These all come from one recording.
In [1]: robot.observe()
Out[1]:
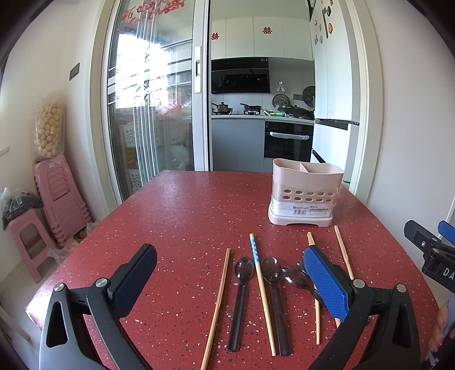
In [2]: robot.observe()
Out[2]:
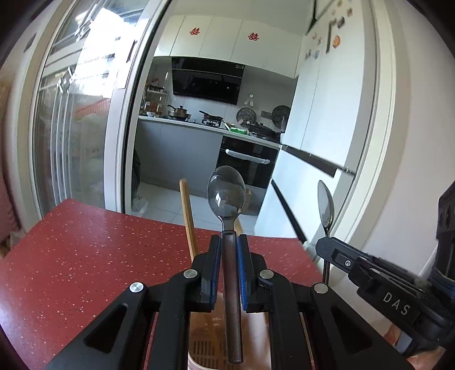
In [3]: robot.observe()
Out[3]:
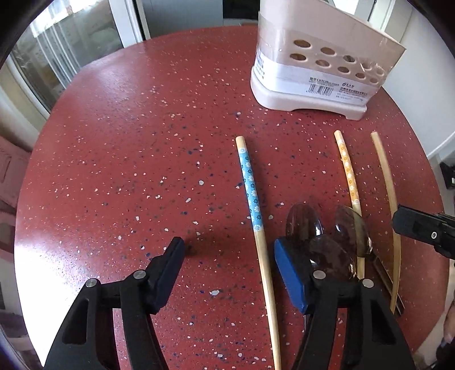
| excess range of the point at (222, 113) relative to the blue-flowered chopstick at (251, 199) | 37mm |
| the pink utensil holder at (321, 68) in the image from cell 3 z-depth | 111mm |
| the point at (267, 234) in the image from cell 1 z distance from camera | 345mm |
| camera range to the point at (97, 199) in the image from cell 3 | 134mm |
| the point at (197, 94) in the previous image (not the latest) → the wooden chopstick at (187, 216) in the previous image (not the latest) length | 2244mm |
